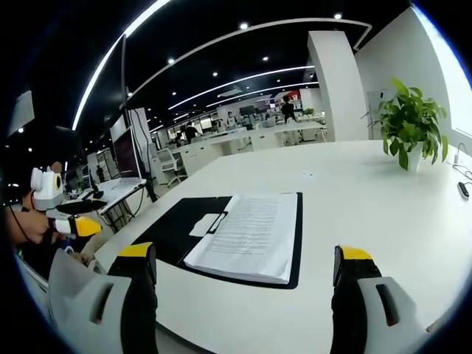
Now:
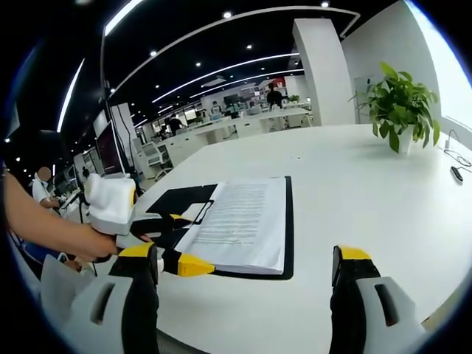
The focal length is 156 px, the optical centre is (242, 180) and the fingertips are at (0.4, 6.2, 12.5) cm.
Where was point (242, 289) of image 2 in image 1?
[250, 295]
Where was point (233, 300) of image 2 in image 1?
[241, 305]
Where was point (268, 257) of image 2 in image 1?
[276, 268]
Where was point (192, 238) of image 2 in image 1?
[206, 246]
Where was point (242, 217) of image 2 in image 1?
[254, 230]
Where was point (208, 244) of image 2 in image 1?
[221, 253]
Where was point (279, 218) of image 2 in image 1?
[288, 232]
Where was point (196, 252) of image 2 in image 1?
[209, 259]
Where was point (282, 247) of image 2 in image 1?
[289, 259]
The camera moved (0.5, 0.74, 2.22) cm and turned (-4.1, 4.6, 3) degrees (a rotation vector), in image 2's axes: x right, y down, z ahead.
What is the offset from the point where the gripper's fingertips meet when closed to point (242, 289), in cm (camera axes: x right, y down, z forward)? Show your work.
Same point in image 1: (250, 295)
Lens distortion: too large to triangulate
Depth by eye ~ 19.2 cm
Right of the camera ~ 0.0 cm
Down from the camera ~ 16.4 cm
From the fingertips = (right, down, depth) - fingertips = (0.0, 16.4, 19.2) - (0.4, 6.2, 12.5) = (-0.4, 10.2, 6.7) cm
Between the fingers? no
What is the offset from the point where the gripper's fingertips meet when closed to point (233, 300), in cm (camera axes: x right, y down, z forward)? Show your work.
Same point in image 1: (241, 305)
Lens distortion: too large to triangulate
Depth by eye ~ 17.6 cm
Right of the camera ~ -1.3 cm
Down from the camera ~ 17.5 cm
From the fingertips = (right, down, depth) - fingertips = (-1.3, 17.5, 17.6) - (0.4, 6.2, 12.5) = (-1.7, 11.3, 5.1) cm
Between the fingers? no
